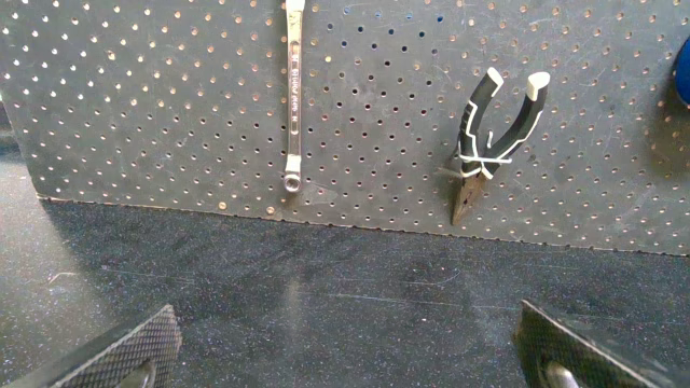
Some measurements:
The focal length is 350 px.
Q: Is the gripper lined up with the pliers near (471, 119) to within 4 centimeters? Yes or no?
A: No
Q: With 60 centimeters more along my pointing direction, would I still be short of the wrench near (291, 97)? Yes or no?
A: No
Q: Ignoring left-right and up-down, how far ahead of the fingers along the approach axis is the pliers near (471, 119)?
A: Around 21.7 centimeters
